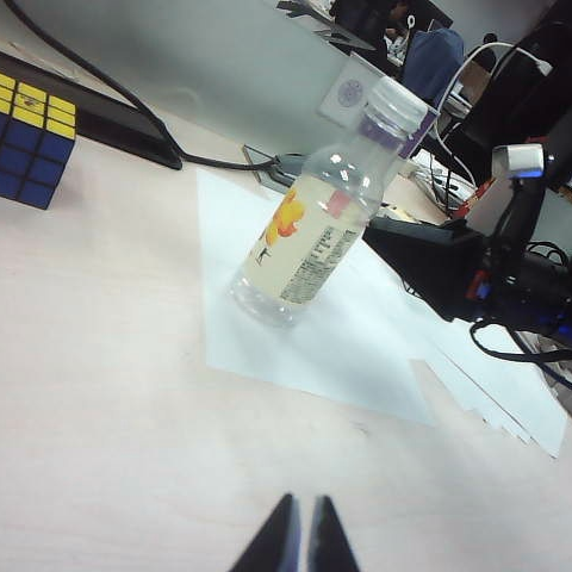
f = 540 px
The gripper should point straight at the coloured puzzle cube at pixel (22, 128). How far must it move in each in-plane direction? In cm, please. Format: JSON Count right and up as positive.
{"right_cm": -20.2, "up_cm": 0.3}
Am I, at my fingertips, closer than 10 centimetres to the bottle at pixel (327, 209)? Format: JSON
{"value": false}
